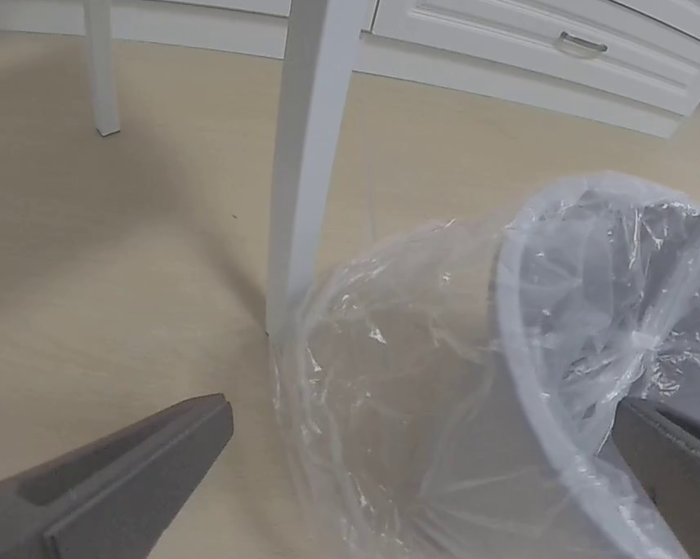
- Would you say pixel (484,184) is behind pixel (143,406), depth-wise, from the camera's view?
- Yep
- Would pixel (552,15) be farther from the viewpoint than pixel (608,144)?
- Nope
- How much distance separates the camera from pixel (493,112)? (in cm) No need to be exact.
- 72 centimetres
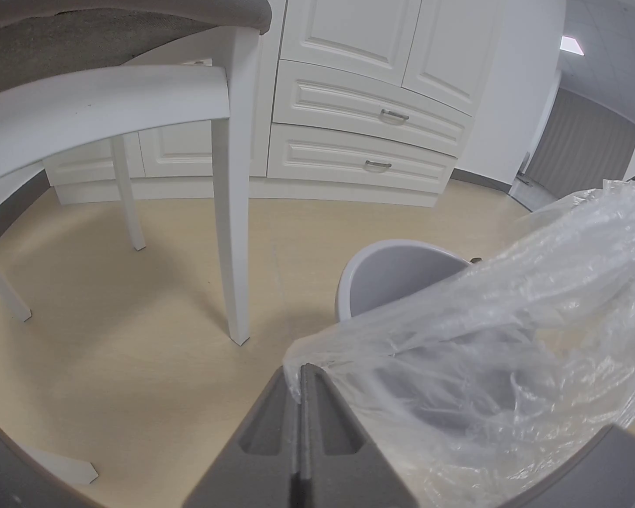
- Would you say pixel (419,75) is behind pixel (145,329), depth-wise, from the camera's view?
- Yep
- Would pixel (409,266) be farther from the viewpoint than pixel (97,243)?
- Nope
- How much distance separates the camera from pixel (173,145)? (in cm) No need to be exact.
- 55 centimetres
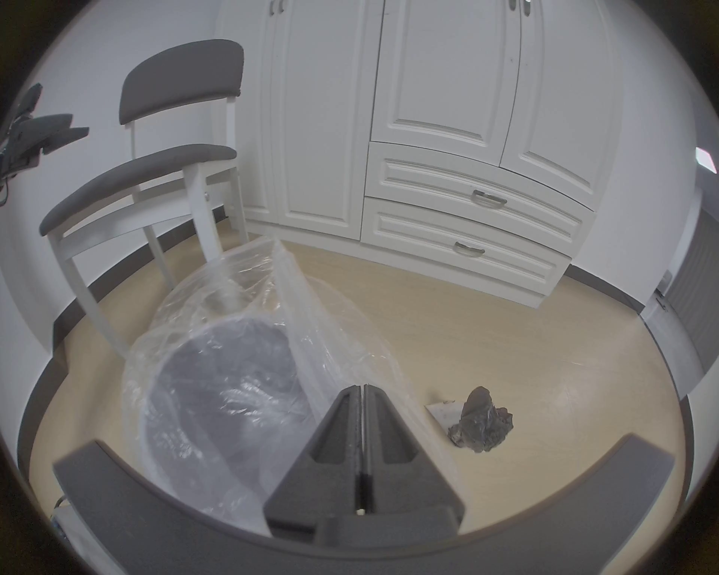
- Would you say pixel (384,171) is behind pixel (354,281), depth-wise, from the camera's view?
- Nope
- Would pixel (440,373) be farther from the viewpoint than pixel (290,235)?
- Nope
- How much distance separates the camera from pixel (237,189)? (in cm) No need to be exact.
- 50 centimetres
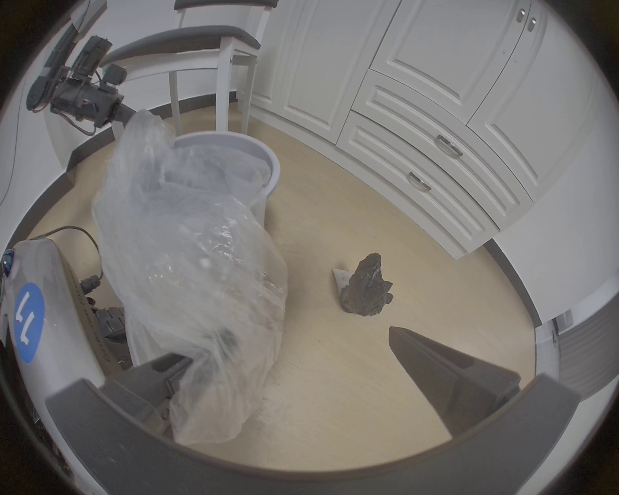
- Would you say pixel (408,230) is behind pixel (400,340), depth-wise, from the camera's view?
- Yep
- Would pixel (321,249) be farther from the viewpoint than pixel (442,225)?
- Nope
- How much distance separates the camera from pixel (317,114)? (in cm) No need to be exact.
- 65 centimetres
